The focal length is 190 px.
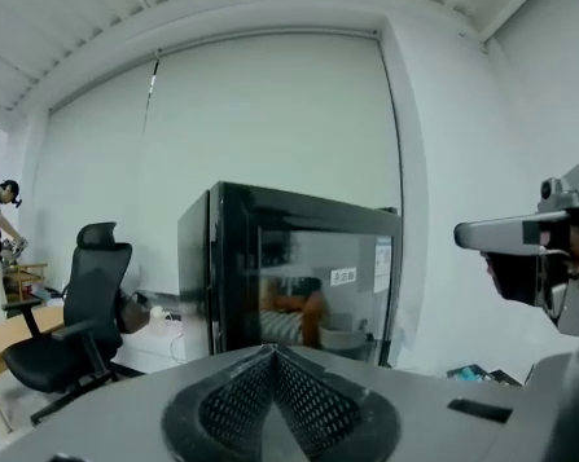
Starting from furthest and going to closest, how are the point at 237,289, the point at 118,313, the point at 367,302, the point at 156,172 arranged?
1. the point at 156,172
2. the point at 118,313
3. the point at 367,302
4. the point at 237,289

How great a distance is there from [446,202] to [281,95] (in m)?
1.153

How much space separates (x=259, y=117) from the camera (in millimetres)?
1139

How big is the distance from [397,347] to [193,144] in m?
1.737

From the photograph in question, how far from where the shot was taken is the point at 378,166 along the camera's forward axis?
3.719 feet

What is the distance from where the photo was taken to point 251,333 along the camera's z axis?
0.608ft

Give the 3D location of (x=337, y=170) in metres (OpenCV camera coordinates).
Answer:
(0.284, -0.361, 1.133)

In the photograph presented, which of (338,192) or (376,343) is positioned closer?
(376,343)

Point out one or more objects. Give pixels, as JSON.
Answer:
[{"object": "black office chair", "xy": [84, 316]}]

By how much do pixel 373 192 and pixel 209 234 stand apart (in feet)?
3.719

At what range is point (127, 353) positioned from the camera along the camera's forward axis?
34.56 inches

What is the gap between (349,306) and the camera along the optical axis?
0.942ft

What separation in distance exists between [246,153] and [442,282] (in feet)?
4.318

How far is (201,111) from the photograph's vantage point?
114.3cm

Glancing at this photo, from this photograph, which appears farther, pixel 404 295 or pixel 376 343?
pixel 404 295

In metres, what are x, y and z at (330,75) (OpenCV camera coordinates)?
(0.296, -1.053, 1.144)

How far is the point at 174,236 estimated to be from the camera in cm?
113.0

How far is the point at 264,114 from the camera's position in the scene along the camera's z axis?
3.739 ft
